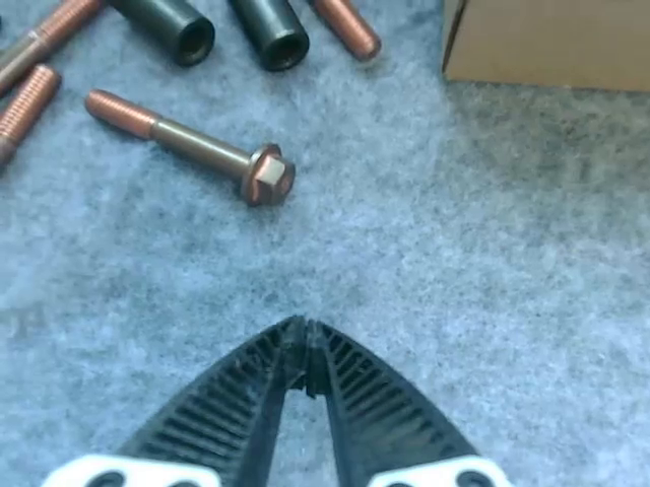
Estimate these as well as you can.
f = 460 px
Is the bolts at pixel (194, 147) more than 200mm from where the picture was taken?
no
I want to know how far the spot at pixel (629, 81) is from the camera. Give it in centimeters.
13.8
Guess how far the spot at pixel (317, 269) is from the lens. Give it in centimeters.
14.3
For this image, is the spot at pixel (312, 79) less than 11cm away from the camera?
no
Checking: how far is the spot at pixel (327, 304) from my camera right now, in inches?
5.5
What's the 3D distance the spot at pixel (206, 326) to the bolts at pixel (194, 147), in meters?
0.056
